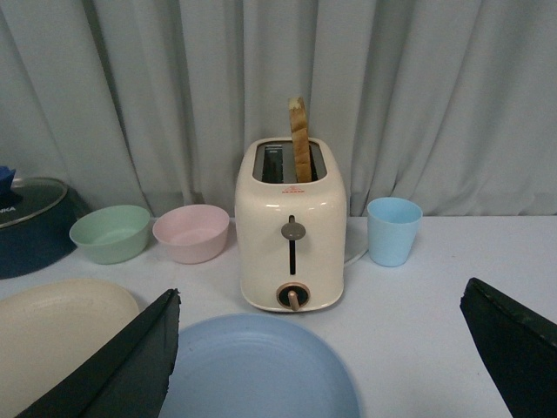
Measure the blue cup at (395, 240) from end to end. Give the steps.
Physical size ≈ 10.0 cm
Endpoints: (395, 198), (395, 266)
Apparent size = 266 - 198 = 68 px
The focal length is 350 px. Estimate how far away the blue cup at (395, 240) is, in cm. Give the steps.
Depth = focal length · physical size / apparent size = 350 · 10.0 / 68 = 51.5 cm
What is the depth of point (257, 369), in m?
0.359
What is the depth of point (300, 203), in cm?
35.9
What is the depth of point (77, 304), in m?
0.441
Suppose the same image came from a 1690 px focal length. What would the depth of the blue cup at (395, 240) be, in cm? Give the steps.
Depth = focal length · physical size / apparent size = 1690 · 10.0 / 68 = 248.5 cm
